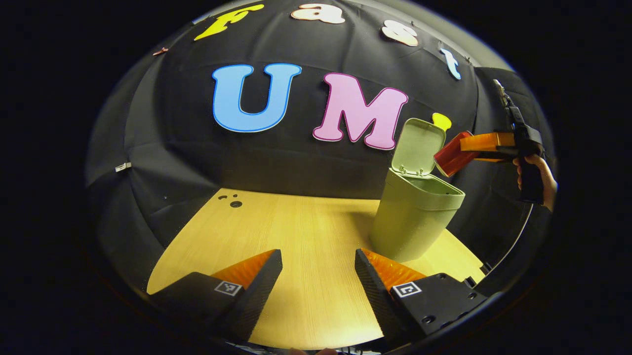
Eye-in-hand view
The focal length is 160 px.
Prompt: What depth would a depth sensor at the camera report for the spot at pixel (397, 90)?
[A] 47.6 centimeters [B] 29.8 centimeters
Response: A

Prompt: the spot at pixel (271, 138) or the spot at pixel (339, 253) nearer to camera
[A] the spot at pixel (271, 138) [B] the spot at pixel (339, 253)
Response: B

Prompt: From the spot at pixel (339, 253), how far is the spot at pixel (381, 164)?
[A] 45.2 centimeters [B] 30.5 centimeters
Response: A

